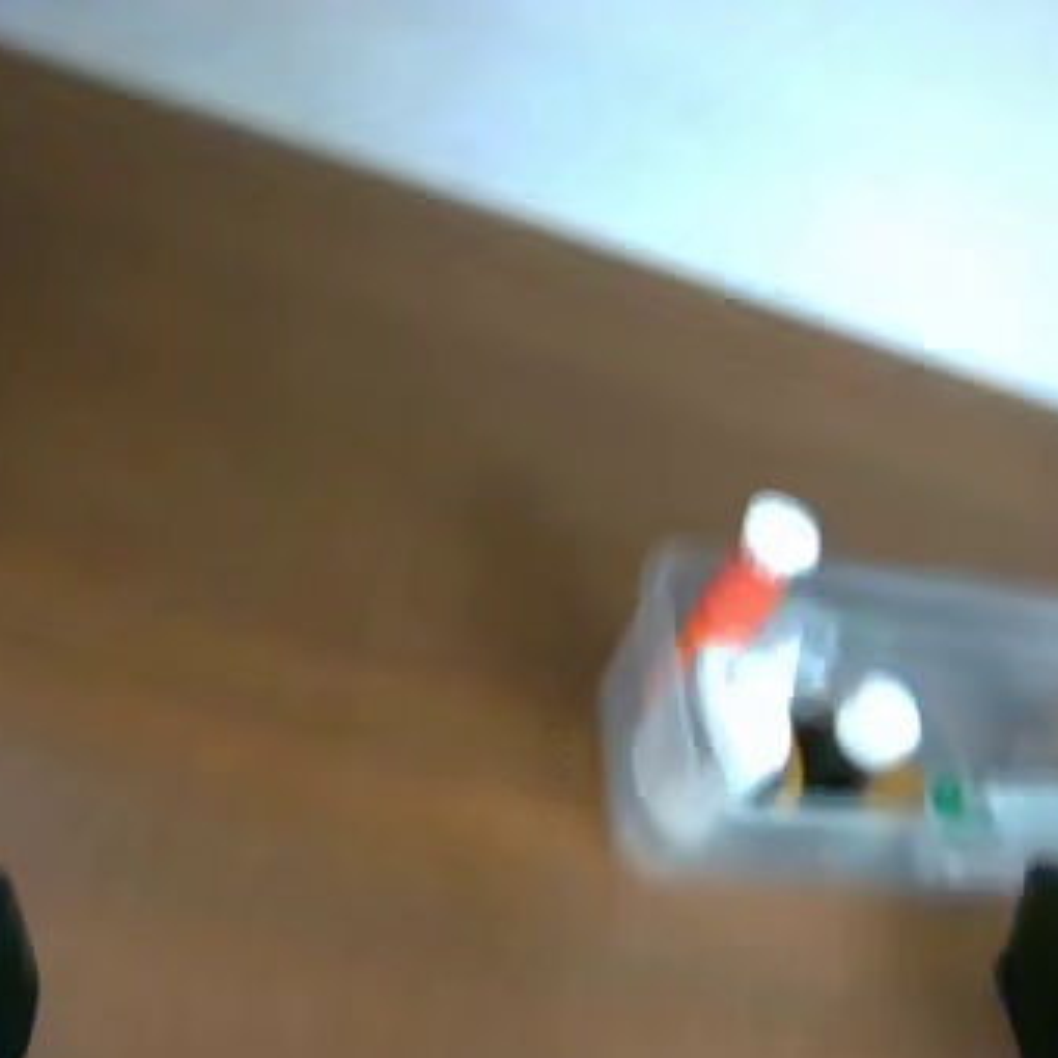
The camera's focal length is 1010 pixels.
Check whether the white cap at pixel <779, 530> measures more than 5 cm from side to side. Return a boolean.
false
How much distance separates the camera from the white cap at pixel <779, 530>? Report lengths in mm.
It's roughly 436 mm from the lens.
